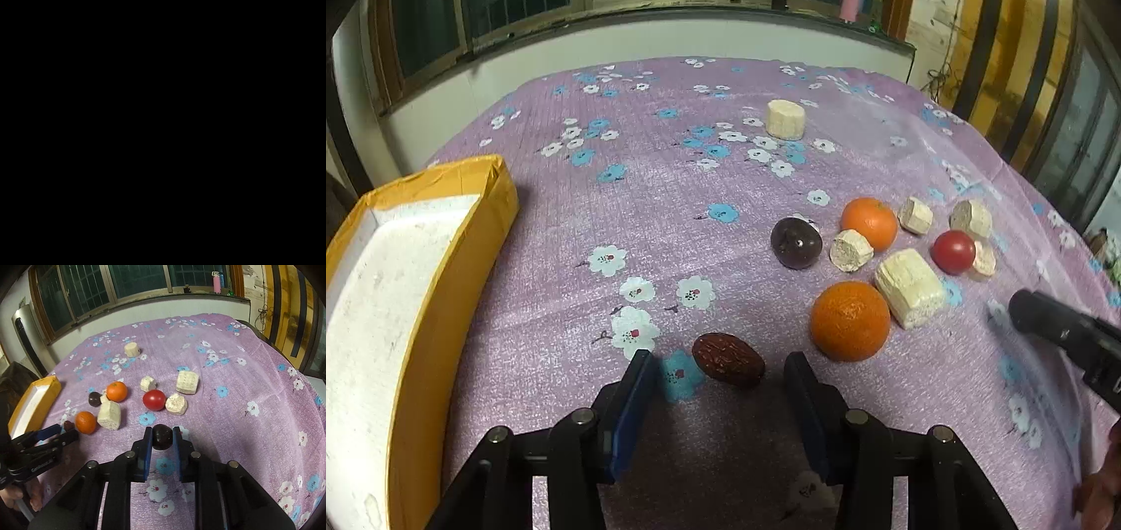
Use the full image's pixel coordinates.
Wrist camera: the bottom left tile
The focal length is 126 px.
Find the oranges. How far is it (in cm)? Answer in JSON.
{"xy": [85, 422], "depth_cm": 15.0}
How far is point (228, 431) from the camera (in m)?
0.131
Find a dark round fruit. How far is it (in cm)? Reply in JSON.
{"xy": [162, 437], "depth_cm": 11.3}
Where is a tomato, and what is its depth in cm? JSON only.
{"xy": [154, 400], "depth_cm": 16.1}
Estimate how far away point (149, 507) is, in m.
0.094
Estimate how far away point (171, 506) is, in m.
0.092
